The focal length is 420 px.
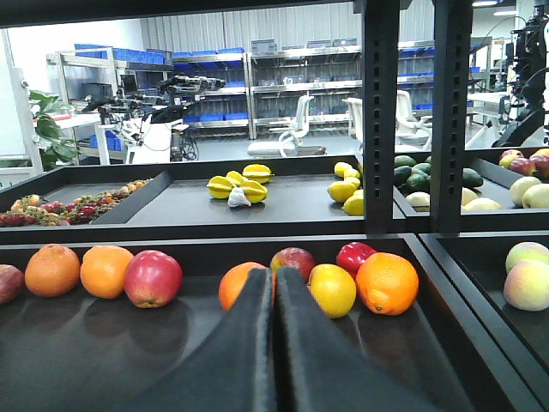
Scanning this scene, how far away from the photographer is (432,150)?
2.603 ft

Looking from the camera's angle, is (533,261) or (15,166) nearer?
(533,261)

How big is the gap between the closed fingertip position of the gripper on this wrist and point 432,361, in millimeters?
516

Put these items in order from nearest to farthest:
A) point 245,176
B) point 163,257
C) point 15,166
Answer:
point 163,257 < point 245,176 < point 15,166

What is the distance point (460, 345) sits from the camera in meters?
0.519

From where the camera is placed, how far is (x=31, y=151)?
1538 mm

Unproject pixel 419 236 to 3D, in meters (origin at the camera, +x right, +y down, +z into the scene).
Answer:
(0.276, 0.081, 0.795)

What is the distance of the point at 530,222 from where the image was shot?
0.865 m

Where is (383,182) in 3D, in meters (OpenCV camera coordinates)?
(0.207, -0.020, 0.794)

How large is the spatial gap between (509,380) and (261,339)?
1.454 ft

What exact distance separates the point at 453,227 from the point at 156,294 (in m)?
0.548

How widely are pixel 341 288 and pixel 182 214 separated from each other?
0.699 meters

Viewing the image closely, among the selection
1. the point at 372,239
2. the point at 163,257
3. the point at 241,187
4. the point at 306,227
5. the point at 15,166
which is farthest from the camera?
the point at 15,166

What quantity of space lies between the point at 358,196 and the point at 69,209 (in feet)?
2.765

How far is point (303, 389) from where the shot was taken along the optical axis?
0.064 m

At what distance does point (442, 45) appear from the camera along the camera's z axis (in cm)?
73.6

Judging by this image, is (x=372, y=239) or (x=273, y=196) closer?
(x=372, y=239)

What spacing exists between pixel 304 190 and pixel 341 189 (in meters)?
0.199

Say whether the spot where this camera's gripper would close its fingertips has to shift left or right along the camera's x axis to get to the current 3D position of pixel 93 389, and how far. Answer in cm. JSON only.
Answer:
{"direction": "left", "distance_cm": 22.6}

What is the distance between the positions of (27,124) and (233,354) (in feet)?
5.578

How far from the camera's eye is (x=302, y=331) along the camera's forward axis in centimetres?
8.3

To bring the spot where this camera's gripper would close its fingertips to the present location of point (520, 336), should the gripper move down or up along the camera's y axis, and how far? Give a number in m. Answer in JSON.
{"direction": "down", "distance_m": 0.141}

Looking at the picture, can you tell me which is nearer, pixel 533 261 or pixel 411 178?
pixel 533 261

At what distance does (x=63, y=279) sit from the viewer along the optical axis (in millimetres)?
769

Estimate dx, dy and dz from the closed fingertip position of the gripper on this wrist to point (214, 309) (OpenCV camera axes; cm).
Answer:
(-9.7, 16.6, 59.5)

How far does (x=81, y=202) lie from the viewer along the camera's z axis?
1338mm

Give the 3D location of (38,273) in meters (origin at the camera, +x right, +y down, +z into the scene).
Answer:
(-0.410, 0.141, 0.755)
